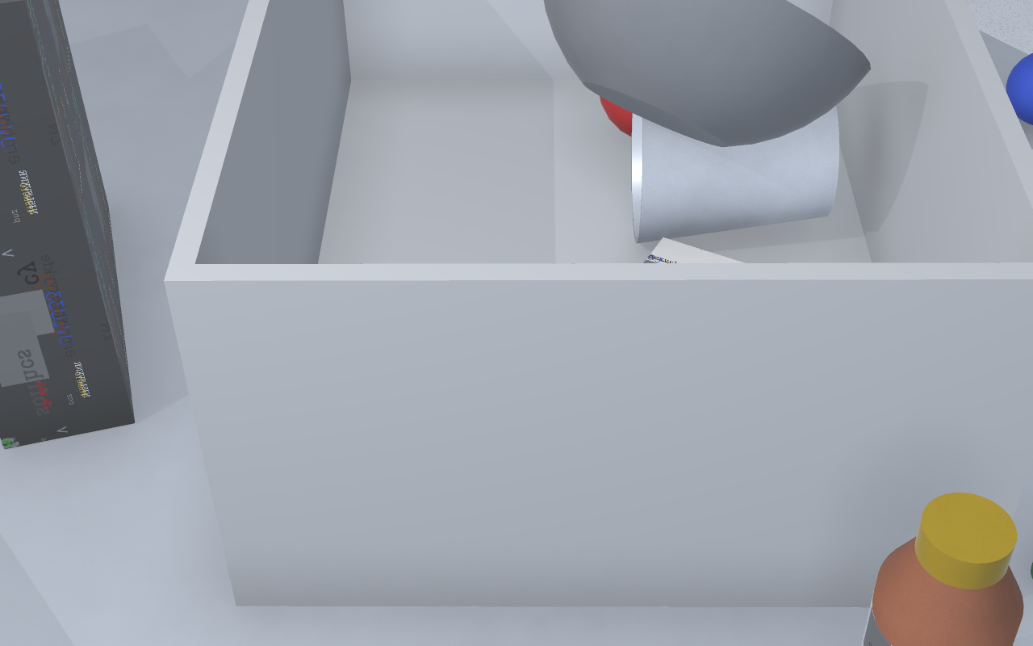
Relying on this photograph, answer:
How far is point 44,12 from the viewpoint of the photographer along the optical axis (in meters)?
0.608

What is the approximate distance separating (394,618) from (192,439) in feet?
0.459

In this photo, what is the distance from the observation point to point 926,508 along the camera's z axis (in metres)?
0.477

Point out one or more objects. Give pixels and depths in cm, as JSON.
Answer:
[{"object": "bowl", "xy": [709, 63], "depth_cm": 58.4}]

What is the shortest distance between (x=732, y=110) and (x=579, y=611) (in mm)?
214

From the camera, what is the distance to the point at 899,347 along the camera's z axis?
0.491m

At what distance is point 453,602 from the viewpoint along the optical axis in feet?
1.919

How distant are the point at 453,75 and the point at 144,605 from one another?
0.406 meters

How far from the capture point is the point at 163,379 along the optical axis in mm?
689

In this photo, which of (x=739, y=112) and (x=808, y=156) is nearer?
(x=739, y=112)

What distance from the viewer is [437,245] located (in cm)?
75.8

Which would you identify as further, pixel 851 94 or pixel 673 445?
pixel 851 94

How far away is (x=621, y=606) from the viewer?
1.920 feet

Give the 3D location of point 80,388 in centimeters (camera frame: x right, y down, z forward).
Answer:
(-19.3, 2.9, 64.4)

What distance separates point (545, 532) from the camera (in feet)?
1.825

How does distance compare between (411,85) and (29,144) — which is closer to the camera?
(29,144)

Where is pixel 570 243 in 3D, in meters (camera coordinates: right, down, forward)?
(0.028, -0.041, 0.758)

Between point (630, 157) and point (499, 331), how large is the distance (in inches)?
13.67
